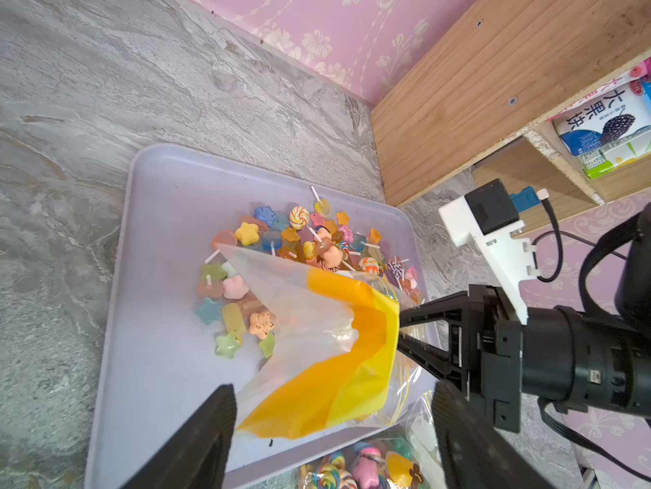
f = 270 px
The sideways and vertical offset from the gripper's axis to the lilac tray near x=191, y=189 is 14 cm left and 1 cm up.
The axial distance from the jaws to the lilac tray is 19 cm.
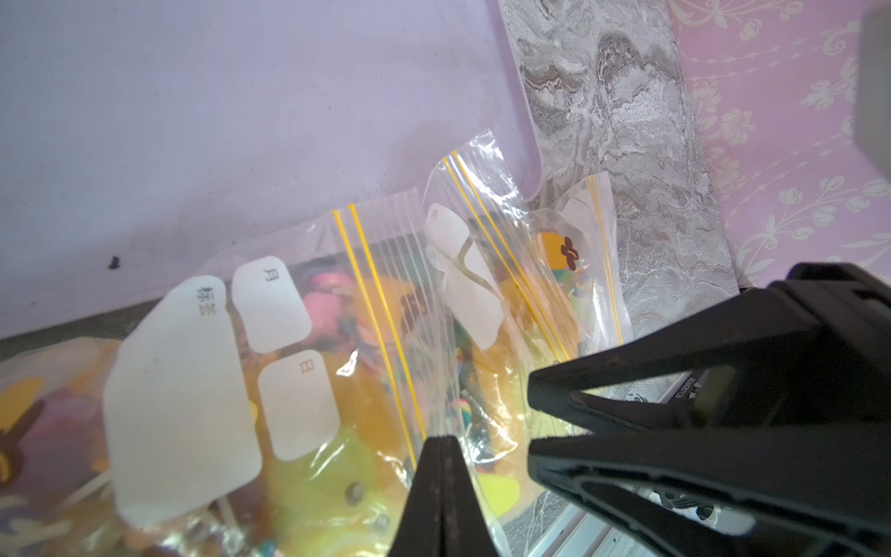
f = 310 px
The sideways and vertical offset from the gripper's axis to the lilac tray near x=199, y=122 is 11 cm left and 8 cm up.
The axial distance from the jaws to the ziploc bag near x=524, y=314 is 8 cm.
